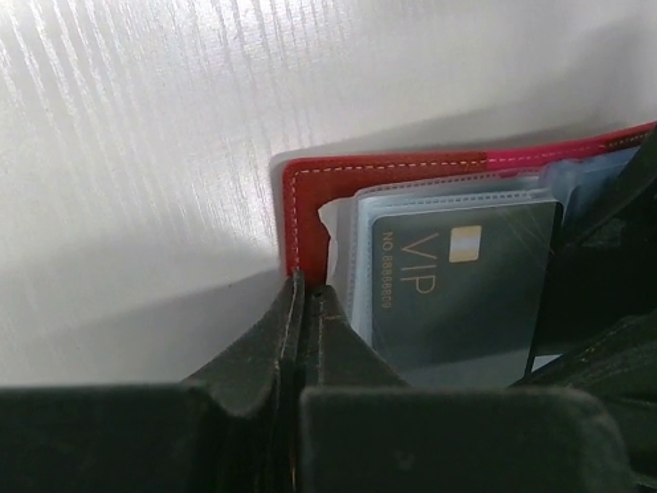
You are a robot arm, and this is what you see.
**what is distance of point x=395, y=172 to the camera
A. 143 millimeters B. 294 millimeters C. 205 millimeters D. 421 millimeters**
A

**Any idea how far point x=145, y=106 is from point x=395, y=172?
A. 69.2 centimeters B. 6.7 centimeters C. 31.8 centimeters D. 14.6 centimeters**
B

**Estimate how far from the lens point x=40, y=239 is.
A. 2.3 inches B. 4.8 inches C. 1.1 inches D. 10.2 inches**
B

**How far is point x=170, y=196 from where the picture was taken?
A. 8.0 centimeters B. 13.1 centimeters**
B

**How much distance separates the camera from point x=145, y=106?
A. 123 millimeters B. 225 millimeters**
A

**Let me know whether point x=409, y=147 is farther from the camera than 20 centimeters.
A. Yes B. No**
B

